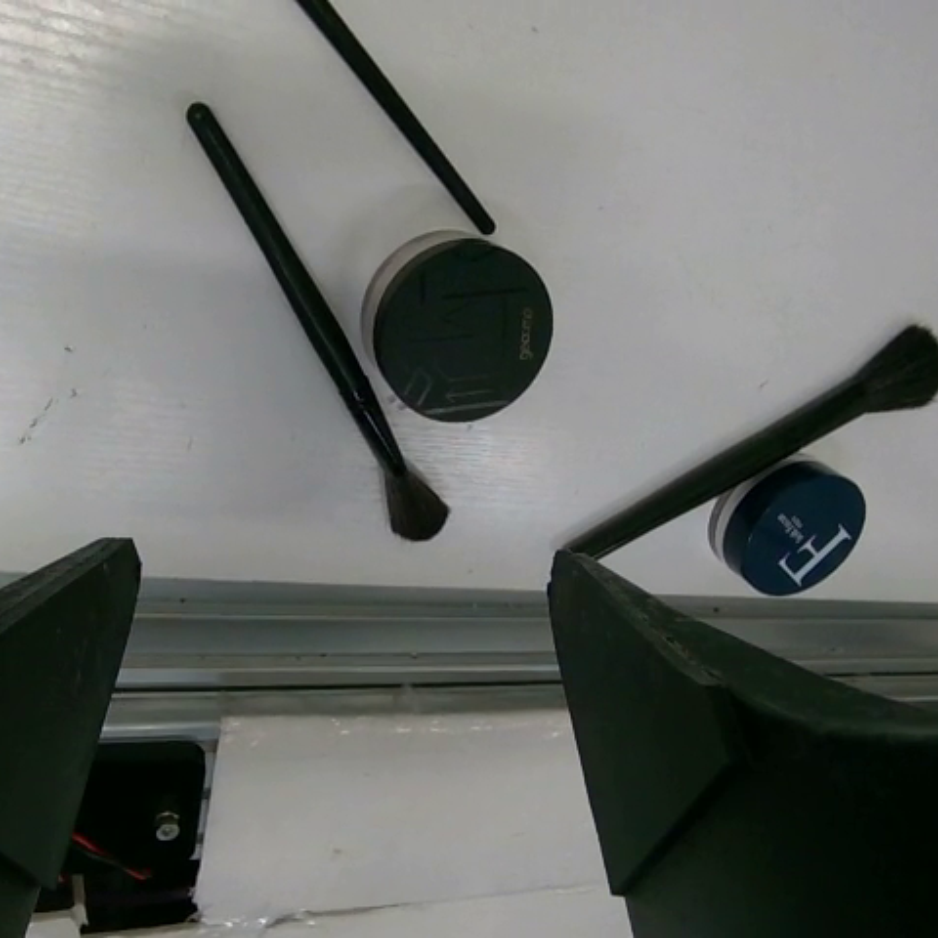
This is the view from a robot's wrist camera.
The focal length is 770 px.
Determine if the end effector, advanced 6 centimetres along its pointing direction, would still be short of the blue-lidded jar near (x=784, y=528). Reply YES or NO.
YES

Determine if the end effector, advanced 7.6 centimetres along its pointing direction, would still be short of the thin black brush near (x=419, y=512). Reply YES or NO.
YES

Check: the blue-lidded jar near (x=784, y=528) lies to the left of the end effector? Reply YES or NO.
NO

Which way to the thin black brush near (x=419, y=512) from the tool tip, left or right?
The thin black brush near (x=419, y=512)? right.

